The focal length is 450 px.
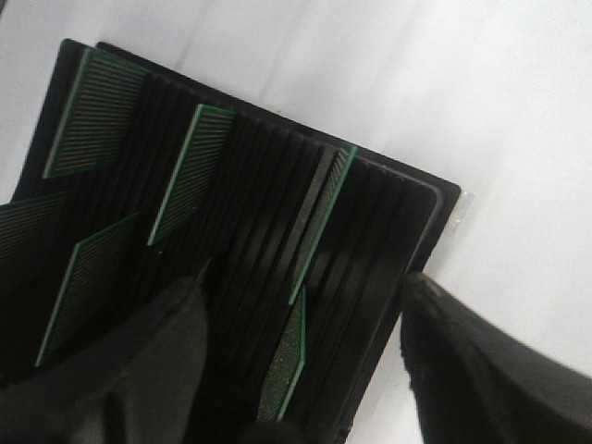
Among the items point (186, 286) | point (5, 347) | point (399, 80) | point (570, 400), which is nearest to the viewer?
point (570, 400)

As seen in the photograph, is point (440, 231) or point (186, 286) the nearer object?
point (186, 286)

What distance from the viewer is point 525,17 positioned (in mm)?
239

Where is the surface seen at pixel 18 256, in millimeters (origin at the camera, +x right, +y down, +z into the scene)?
(-153, 31, 253)

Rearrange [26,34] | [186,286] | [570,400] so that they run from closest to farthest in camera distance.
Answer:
1. [570,400]
2. [186,286]
3. [26,34]

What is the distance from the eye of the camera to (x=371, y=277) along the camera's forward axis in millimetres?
221

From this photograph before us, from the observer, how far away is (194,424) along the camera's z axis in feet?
0.758

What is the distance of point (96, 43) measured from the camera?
33.2 cm

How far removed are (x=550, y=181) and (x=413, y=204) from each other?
74mm

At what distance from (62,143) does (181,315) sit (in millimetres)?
146

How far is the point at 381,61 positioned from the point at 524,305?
5.96 inches

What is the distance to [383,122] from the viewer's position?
0.847ft

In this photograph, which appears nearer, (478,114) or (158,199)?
(478,114)

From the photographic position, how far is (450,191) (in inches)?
9.48

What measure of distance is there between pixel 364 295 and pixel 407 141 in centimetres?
8.9

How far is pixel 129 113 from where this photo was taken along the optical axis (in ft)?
0.883

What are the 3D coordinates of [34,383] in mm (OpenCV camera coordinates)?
(-40, 28, 70)

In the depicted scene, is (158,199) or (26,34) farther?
(26,34)

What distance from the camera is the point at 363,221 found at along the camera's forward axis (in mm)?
223

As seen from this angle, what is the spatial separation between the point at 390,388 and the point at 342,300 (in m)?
0.061

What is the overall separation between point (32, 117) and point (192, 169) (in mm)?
212

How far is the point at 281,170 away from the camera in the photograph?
239 mm

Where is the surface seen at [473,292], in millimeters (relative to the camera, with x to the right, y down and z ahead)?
(91, 47, 236)
